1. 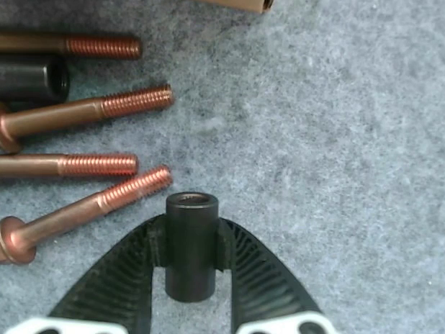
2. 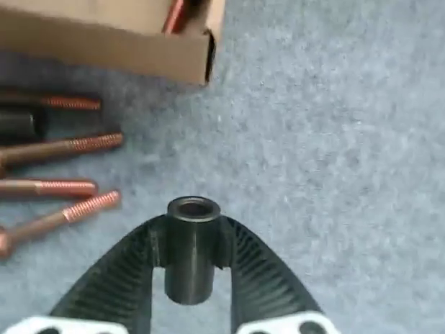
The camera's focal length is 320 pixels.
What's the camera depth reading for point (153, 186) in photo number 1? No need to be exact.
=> 14 cm
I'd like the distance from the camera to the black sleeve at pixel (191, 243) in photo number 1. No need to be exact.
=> 11 cm
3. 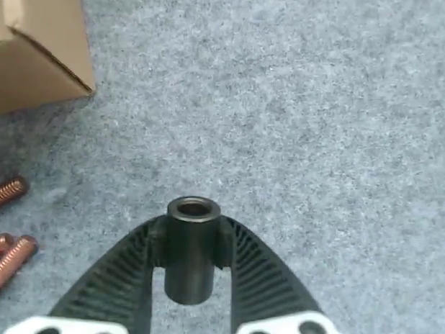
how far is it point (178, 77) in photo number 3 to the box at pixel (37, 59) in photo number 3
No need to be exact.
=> 6 cm
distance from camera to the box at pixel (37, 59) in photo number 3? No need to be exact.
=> 12 cm
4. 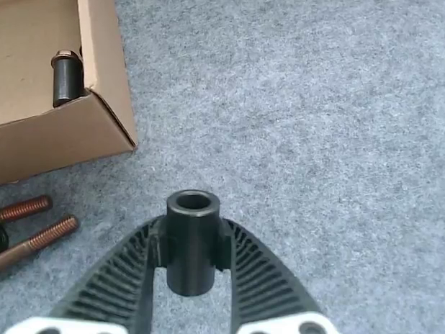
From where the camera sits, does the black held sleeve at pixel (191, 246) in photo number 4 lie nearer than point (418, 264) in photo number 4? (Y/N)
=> Y
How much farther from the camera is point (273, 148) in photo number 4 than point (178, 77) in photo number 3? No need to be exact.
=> 3 cm
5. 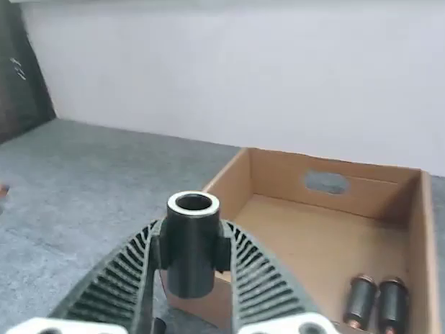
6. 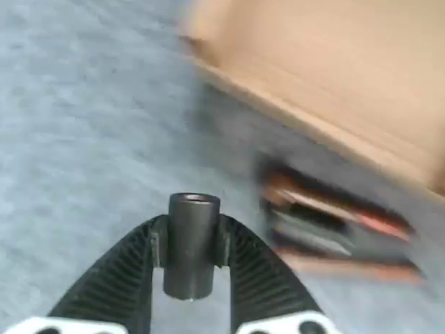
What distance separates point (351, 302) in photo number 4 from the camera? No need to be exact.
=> 16 cm
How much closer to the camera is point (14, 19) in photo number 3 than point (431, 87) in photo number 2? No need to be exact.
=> 8 cm
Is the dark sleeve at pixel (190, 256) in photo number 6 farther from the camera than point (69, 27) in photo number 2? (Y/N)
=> N
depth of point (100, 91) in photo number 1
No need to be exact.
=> 14 cm
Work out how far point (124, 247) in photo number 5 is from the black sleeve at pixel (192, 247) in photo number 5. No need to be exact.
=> 2 cm
